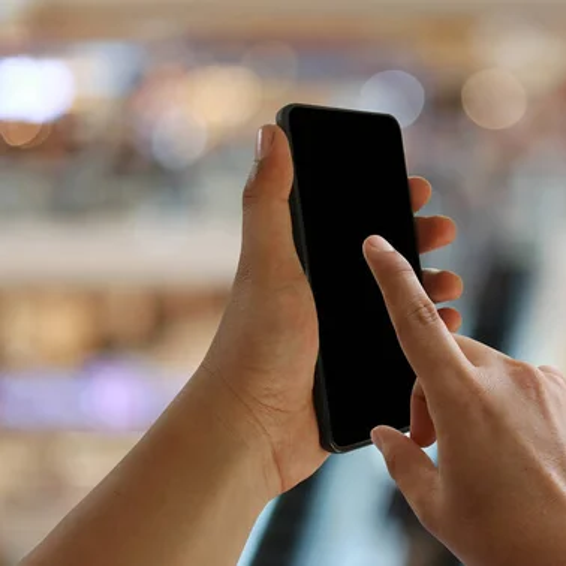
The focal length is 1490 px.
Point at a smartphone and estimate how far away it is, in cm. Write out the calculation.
Pixel: (340, 270)
Edge pixels: (340, 111), (364, 443)
Apparent span = sqrt((364 - 340)^2 + (443 - 111)^2) = 333 px
Real span: about 14.8 cm
Distance = focal length * real span / apparent span = 1490 * 14.8 / 333 = 66.2 cm
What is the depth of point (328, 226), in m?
0.66
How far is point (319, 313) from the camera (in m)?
0.65
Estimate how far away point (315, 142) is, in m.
0.66
